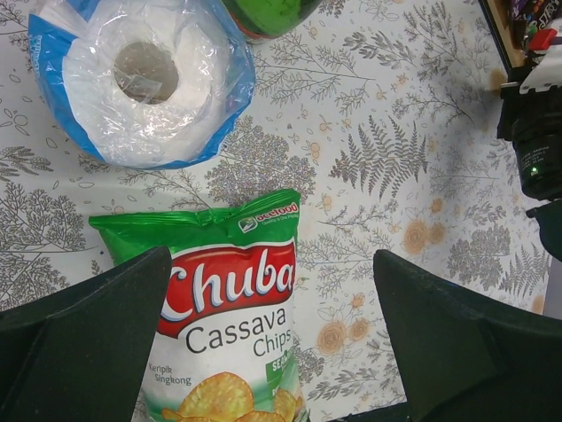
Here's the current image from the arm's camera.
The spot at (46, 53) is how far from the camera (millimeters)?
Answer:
155mm from the camera.
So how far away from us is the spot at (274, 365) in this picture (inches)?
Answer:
That's 10.8in.
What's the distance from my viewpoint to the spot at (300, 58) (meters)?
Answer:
Approximately 0.353m.
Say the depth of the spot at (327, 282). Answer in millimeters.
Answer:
400mm or so.
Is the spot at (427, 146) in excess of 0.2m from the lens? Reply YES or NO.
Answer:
YES
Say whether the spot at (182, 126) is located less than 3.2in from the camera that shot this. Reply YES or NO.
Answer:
NO
